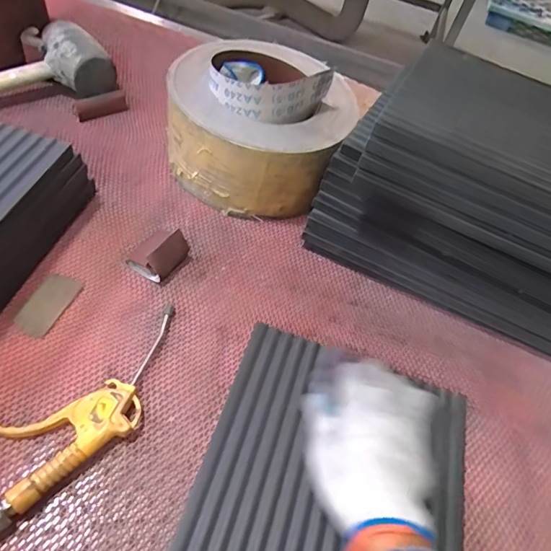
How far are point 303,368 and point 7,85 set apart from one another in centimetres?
58.9

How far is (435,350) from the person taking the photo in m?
0.531

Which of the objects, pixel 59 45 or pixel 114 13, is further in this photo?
pixel 114 13

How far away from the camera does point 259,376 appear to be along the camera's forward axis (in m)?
0.456

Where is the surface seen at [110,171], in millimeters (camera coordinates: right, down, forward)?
(-226, -143, 616)

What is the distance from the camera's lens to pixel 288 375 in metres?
0.463

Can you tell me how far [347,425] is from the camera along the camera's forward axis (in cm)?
38.8

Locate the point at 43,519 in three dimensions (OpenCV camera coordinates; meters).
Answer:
(-0.190, 0.200, 0.367)

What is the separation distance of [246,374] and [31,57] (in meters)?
0.603

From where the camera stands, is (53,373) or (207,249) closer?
(53,373)

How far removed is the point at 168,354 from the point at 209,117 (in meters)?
0.280

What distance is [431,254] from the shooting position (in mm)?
555

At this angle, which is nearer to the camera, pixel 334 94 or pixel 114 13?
pixel 334 94

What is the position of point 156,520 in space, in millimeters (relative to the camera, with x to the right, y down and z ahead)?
(-100, 207, 380)

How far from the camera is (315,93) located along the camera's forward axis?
56.7 cm

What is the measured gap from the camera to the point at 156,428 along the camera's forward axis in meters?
0.425

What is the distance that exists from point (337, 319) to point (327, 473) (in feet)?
0.677

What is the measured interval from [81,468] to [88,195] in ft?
1.077

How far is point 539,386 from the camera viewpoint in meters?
0.519

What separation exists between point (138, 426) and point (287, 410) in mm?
141

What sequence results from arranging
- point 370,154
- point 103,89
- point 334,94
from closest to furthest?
point 370,154, point 334,94, point 103,89

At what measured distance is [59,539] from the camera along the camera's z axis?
0.361 meters

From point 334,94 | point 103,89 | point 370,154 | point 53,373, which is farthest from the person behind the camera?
point 103,89
